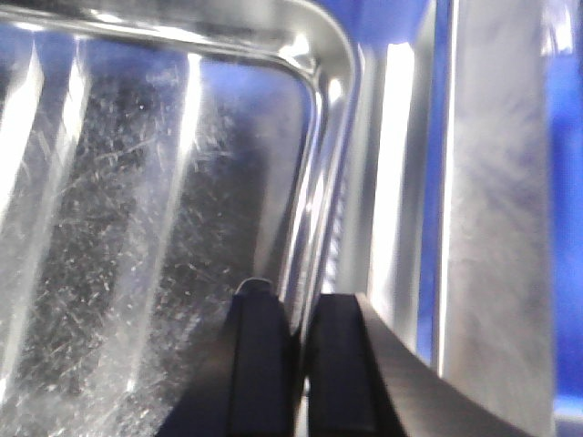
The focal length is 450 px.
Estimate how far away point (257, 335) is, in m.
0.097
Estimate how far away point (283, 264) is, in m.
0.188
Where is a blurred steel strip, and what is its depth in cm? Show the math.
Position in the image: (497, 227)
Edge pixels: (444, 219), (548, 217)
Apparent size = √((548 − 444)² + (219 − 217)²) = 104 px
Actual size ≈ 3.6 cm
Depth = focal length × actual size ÷ apparent size = 450 × 3.6 ÷ 104 = 15.6 cm
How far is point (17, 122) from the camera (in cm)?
20.6
